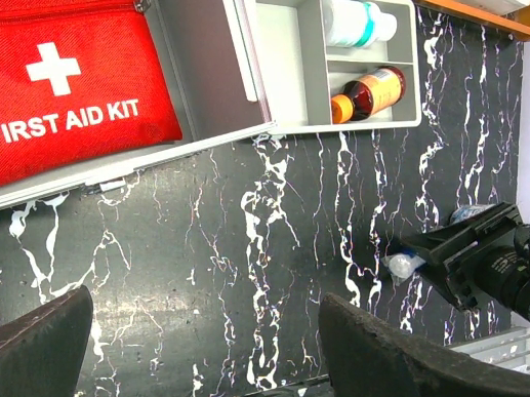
> Which side of the frame, right or left, is free of the white cross?
Right.
> Gripper's trailing side when heading for the white cross, camera view: left or right?
Right.
> To move the red pouch to the centre of the picture, should it be slid right or left?
Right.
> Coming at the red pouch from the side opposite the gripper: is that from the right or left in the image?
Left.
